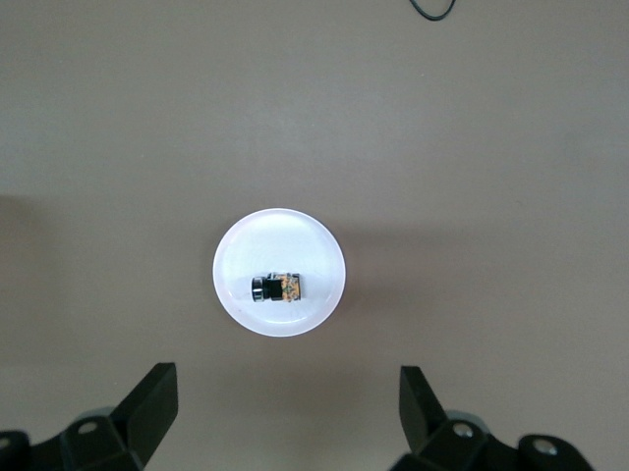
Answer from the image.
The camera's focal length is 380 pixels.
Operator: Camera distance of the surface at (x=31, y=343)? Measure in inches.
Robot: It's roughly 22.6 in from the lens.
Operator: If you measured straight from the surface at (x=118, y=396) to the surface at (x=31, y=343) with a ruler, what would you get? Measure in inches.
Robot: 6.0 in
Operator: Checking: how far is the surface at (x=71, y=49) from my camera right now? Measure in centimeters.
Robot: Approximately 50.8 cm.
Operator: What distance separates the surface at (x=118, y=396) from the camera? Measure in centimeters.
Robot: The camera is 58.4 cm from the surface at (x=118, y=396).
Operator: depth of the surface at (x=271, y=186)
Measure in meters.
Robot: Somewhere near 0.532 m.
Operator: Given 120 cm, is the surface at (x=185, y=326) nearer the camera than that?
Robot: Yes
